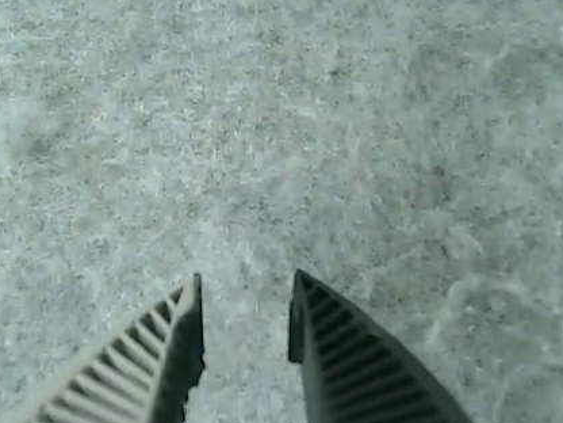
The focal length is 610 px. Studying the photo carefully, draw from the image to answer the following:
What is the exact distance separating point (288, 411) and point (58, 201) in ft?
0.33

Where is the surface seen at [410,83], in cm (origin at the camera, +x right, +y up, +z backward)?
(4.1, 4.0, -19.4)

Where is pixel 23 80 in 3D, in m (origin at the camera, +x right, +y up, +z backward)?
(-0.089, 0.045, -0.210)

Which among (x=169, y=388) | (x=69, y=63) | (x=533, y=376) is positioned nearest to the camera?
(x=169, y=388)

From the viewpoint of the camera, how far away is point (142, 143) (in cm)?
20.0

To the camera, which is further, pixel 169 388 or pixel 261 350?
pixel 261 350

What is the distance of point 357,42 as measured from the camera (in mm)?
199

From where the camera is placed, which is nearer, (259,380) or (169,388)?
(169,388)

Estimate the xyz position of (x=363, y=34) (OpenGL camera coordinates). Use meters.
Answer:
(0.027, 0.057, -0.199)

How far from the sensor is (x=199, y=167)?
197mm

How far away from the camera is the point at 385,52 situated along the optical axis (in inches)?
7.76

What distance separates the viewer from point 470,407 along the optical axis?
0.17 m

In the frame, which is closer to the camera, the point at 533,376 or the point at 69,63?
the point at 533,376

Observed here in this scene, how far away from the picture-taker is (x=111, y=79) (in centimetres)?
20.6

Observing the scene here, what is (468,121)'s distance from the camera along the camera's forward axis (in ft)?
0.62

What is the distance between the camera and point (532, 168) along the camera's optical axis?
18.4 cm

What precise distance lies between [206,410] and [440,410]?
106 mm

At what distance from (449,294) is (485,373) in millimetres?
24

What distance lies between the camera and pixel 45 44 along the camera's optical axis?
212 mm

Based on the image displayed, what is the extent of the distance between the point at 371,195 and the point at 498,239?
3.9cm

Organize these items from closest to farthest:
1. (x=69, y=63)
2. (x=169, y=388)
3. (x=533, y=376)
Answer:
(x=169, y=388) < (x=533, y=376) < (x=69, y=63)

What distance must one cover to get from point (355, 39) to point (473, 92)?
4.1cm

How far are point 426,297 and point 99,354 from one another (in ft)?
0.35
